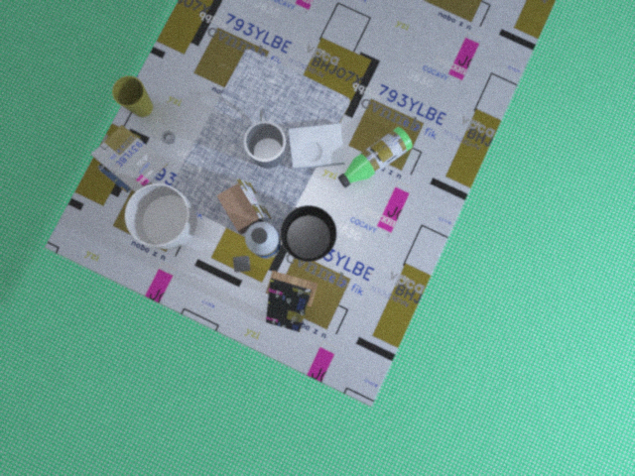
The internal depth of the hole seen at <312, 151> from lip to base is 0.004 meters.
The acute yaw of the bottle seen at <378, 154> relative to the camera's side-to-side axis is 36 deg.
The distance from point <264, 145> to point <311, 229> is 0.216 meters.
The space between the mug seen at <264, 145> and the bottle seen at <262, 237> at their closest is 0.128 meters.
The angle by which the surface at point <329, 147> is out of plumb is 90 deg.
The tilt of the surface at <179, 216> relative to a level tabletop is 0 deg.
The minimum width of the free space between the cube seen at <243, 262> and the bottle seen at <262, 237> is 0.015 meters.
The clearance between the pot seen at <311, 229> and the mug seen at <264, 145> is 0.109 meters.
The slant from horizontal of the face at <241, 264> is 0 deg.
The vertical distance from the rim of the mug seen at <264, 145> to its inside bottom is 0.085 meters.
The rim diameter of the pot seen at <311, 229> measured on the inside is 0.114 meters.
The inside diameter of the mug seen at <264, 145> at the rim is 0.077 meters.
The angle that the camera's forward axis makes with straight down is 6 deg.
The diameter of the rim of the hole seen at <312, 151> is 0.044 meters.
